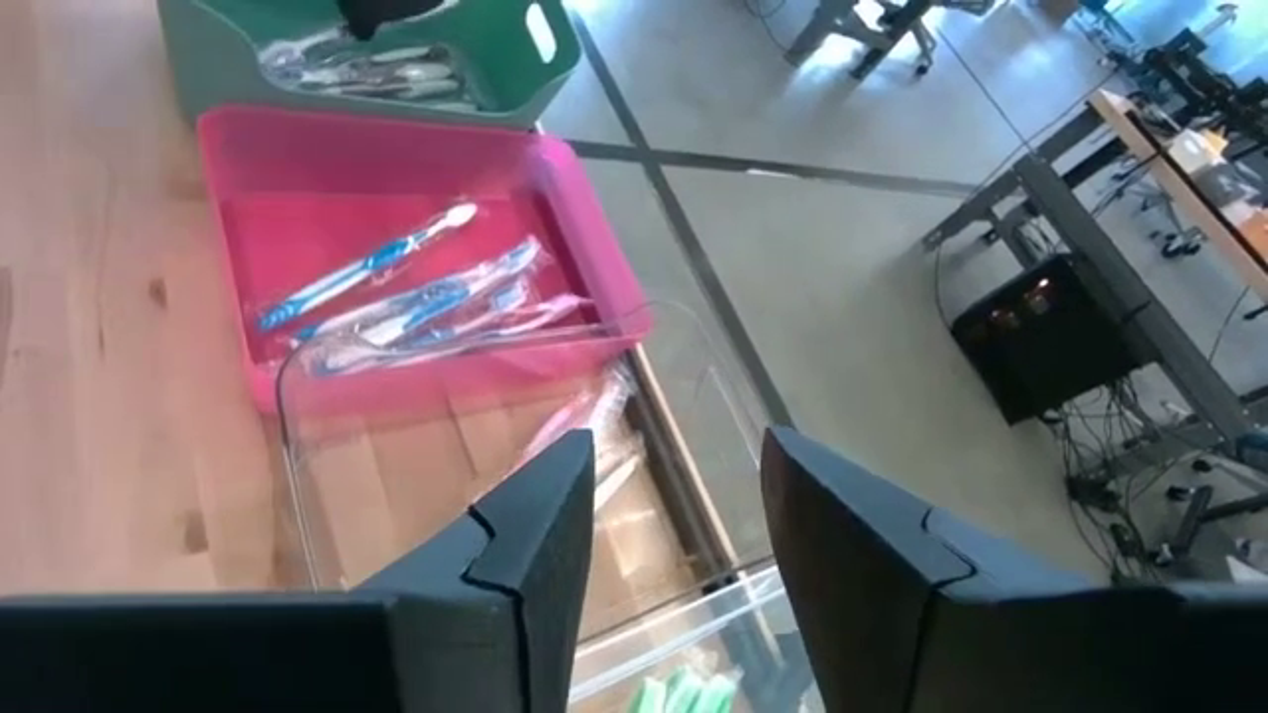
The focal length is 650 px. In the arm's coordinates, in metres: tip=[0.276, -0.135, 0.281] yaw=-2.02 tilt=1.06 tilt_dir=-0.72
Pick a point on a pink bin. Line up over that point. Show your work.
Pink bin: at (327, 181)
Spot straight below the gripper: (394, 702)
Offset right in the image: about -0.117 m
Offset up in the image: about 0.310 m
Image right, in the arm's axes = (cos(yaw), sin(yaw)) = (cos(-2.02), sin(-2.02)) = (-0.434, -0.901)
Image up, in the arm's axes = (-sin(yaw), cos(yaw)) = (0.901, -0.434)
Move = offset right * image right + offset up * image up = -0.117 * (-0.434, -0.901) + 0.310 * (0.901, -0.434) = (0.330, -0.029) m
Goal = tip + move = (0.276, -0.135) + (0.330, -0.029) = (0.606, -0.164) m
Distance to move = sqrt(0.330^2 + (-0.029)^2) = 0.331 m
Already lined up (within 0.02 m)? 0.331 >= 0.02, so no
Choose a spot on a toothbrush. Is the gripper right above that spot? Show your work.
Toothbrush: at (345, 278)
Spot straight below the gripper: (394, 702)
Offset right in the image: about -0.086 m
Offset up in the image: about 0.235 m
Image right, in the arm's axes = (cos(yaw), sin(yaw)) = (cos(-2.02), sin(-2.02)) = (-0.434, -0.901)
Image up, in the arm's axes = (-sin(yaw), cos(yaw)) = (0.901, -0.434)
Move = offset right * image right + offset up * image up = -0.086 * (-0.434, -0.901) + 0.235 * (0.901, -0.434) = (0.249, -0.025) m
Goal = tip + move = (0.276, -0.135) + (0.249, -0.025) = (0.525, -0.160) m
Distance to move = sqrt(0.249^2 + (-0.025)^2) = 0.250 m
Lined up (within 0.02 m)? 0.250 >= 0.02, so no
